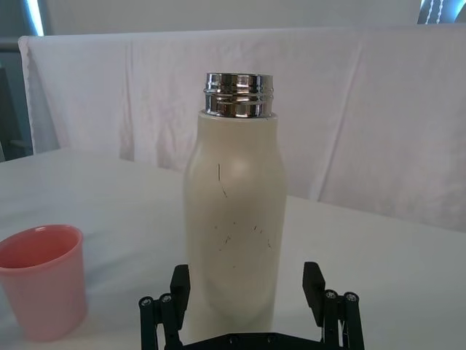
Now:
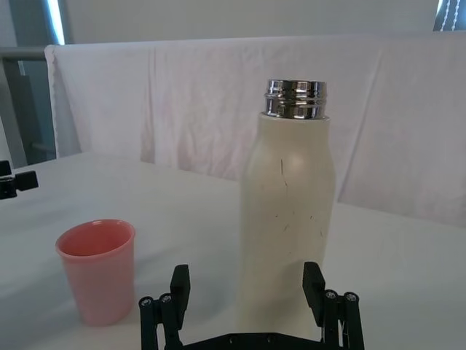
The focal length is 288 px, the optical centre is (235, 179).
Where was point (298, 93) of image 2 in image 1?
[239, 88]
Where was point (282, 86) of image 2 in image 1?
[221, 80]
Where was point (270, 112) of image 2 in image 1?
[210, 111]
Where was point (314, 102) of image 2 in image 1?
[257, 98]
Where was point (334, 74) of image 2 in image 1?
[314, 69]
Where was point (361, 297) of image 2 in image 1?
hidden
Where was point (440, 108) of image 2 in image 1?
[422, 104]
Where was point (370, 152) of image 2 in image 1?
[351, 149]
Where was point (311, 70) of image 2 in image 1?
[290, 64]
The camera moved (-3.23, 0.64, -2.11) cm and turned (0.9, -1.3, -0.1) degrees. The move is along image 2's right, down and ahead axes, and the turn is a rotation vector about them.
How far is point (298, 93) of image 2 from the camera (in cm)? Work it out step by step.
Same point in image 1: (239, 88)
Lens distortion: small
With the camera's turn undone = (239, 88) rotated by (-0.9, 1.3, 0.1) degrees = (246, 93)
Disparity in x = 246 - 298 = -52 px
Pixels from centre = 246 - 235 = 11 px
Depth = (focal length × move right - pixels from centre × move ahead) / disparity = (288 × (-3.23) - 11 × (-2.11)) / (-52) = (-930.24 - (-23.21)) / (-52) = -907.03 / (-52) = 17.4 cm
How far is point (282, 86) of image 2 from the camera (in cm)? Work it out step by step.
Same point in image 1: (221, 80)
Lens distortion: small
With the camera's turn undone = (221, 80) rotated by (-0.9, 1.3, 0.1) degrees = (228, 85)
Disparity in x = 228 - 282 = -54 px
Pixels from centre = 228 - 235 = -7 px
Depth = (focal length × move right - pixels from centre × move ahead) / disparity = (288 × (-3.23) - (-7) × (-2.11)) / (-54) = (-930.24 - 14.77) / (-54) = -945.01 / (-54) = 17.5 cm
